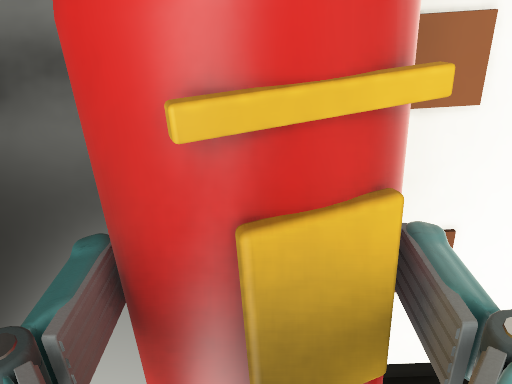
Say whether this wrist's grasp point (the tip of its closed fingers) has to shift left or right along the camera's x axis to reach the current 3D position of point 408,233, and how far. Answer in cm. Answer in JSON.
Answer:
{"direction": "right", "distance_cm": 4.6}

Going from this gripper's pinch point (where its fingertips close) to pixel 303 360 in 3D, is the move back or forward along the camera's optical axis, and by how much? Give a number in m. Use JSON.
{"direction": "back", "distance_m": 0.034}

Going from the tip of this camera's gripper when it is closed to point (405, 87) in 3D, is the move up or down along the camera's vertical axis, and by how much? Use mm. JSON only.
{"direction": "up", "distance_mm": 44}

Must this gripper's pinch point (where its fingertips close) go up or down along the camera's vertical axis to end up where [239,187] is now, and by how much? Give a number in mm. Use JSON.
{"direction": "up", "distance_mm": 24}

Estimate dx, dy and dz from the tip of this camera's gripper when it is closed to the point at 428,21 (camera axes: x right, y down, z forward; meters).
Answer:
(0.086, -0.109, 0.070)

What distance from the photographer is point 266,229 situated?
0.269ft

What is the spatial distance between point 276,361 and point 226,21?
0.246 ft

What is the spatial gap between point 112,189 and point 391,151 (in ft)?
0.218

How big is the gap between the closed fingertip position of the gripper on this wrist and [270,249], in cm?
5.2

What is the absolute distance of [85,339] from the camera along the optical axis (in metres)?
0.107

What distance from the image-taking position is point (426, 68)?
3.23 inches

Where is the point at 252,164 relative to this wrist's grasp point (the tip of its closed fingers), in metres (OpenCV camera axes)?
(-0.002, -0.029, -0.054)

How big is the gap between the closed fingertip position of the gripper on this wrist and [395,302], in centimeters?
19.4

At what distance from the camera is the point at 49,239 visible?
290 mm

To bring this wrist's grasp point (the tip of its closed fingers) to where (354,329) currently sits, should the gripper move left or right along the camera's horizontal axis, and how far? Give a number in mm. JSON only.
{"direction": "right", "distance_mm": 24}

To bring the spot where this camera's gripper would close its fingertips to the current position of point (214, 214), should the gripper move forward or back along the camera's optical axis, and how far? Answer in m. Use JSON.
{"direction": "back", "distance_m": 0.049}

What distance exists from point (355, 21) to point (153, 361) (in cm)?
10.5

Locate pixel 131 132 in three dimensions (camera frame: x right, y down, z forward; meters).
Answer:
(-0.025, -0.012, 0.084)

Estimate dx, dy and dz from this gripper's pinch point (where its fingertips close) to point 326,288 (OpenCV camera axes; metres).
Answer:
(0.015, -0.001, -0.041)

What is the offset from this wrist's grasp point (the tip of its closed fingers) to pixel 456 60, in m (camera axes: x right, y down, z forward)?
(0.104, -0.092, 0.079)
